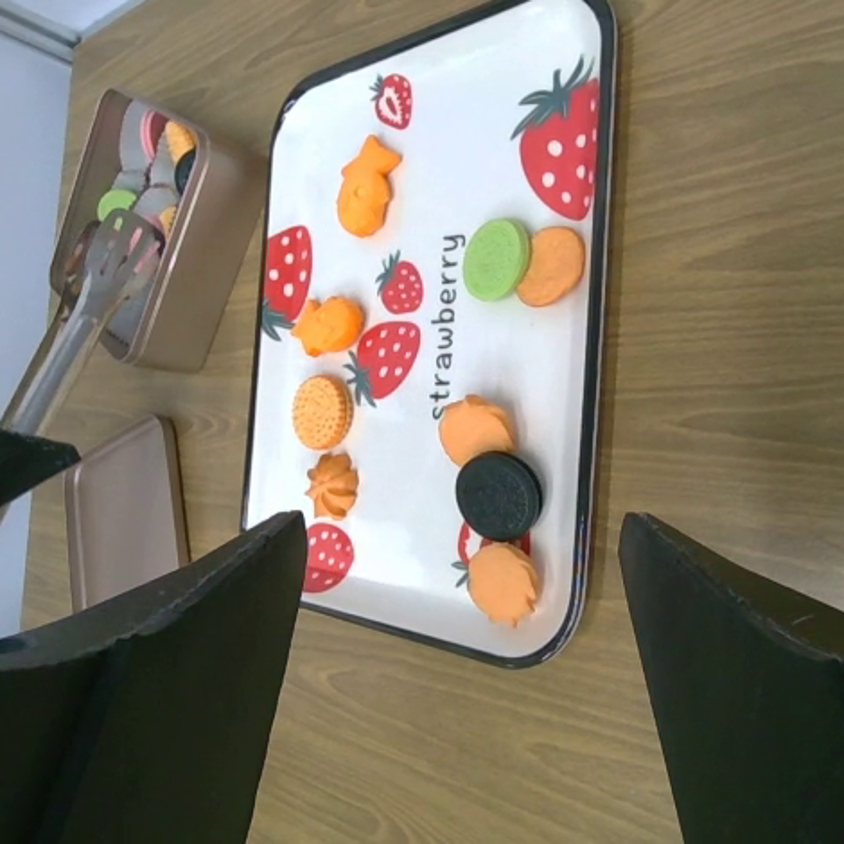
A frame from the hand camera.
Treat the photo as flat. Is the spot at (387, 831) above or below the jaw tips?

below

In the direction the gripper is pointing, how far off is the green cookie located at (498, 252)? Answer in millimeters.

222 millimetres

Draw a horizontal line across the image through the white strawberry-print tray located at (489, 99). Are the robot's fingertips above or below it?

below

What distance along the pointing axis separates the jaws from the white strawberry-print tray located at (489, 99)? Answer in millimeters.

311 millimetres

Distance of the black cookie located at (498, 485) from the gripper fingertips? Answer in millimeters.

203 millimetres

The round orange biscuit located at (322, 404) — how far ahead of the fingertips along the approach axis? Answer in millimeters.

209 millimetres

